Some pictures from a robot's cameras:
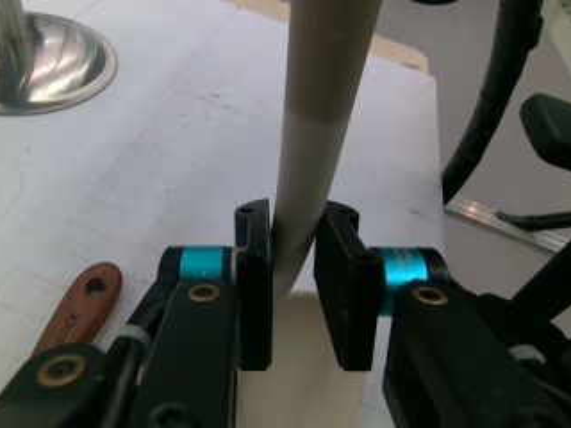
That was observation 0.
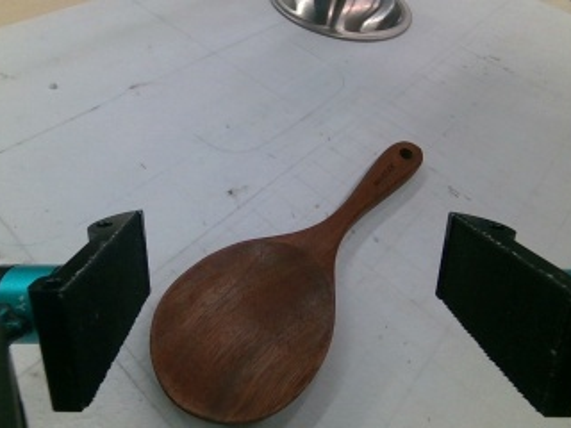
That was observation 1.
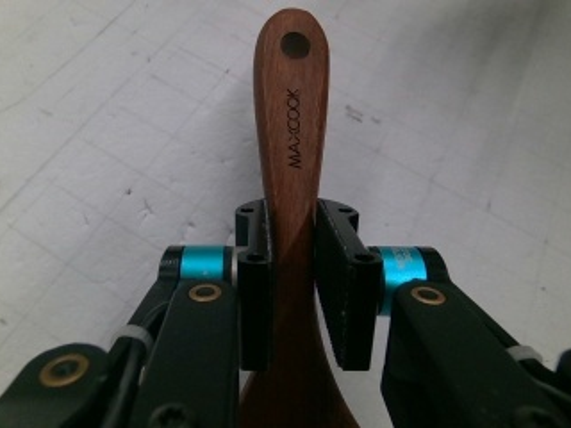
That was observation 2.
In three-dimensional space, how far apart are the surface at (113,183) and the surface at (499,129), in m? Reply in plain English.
My estimate is 0.161 metres.

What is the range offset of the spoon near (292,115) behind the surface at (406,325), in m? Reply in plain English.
0.035 metres, approximately.

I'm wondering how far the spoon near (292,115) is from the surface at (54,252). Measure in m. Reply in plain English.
About 0.088 metres apart.

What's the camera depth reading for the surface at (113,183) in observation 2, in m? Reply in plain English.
Around 0.134 metres.

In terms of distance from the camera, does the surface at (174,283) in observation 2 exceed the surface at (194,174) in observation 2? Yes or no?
no

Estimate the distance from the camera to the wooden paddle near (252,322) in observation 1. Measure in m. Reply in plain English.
0.175 metres.

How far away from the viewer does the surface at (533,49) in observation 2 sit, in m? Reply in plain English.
Depth: 0.202 metres.

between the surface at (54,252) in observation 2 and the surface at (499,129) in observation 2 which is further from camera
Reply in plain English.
The surface at (499,129) in observation 2 is the farther one.

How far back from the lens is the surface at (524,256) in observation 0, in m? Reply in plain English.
Maybe 1.235 metres.

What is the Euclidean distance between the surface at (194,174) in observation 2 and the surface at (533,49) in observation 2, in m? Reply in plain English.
Roughly 0.181 metres in a straight line.

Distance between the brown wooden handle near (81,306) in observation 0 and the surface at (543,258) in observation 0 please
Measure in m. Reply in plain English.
About 1.397 metres apart.

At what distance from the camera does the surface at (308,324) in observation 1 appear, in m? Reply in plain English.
Looks like 0.178 metres.

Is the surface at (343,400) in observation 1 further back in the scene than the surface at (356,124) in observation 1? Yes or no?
no

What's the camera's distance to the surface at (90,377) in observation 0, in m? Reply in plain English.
The surface at (90,377) in observation 0 sits about 0.051 metres away.

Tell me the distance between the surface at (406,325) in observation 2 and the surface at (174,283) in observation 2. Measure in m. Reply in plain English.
Just about 0.044 metres.

